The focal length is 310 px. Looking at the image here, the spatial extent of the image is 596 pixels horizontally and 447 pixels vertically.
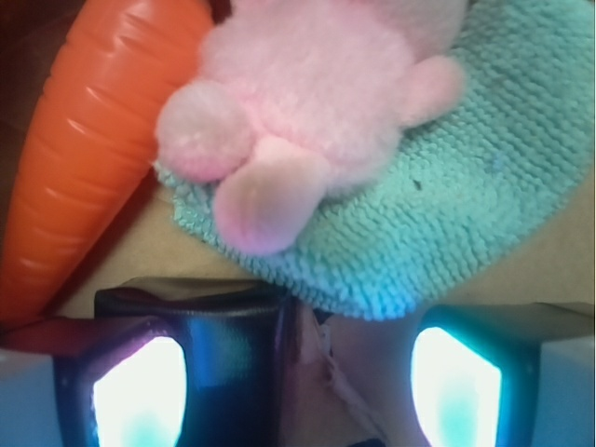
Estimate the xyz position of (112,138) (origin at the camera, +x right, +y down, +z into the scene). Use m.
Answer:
(-0.034, -0.018, 0.060)

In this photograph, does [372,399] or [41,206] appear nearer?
[41,206]

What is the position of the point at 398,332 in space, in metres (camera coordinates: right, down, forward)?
(0.033, 0.030, 0.087)

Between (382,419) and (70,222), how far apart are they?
9.8 centimetres

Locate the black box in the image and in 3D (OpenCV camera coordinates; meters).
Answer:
(223, 334), at (-0.014, 0.025, 0.070)

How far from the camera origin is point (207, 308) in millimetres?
70

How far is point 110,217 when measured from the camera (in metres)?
0.072

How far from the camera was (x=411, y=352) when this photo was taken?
0.288ft

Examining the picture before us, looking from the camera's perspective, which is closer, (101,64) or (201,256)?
(101,64)

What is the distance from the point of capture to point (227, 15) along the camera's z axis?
0.064 meters

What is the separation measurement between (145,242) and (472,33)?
9.3 cm

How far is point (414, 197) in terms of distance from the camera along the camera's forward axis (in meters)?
0.064

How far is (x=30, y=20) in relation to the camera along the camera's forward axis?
7.8cm

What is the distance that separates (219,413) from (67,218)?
2.28 inches

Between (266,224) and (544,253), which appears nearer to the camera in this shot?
(266,224)

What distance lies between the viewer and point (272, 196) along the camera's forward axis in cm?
4.6

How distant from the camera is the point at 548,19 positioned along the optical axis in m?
0.052

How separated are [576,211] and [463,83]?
0.206 feet
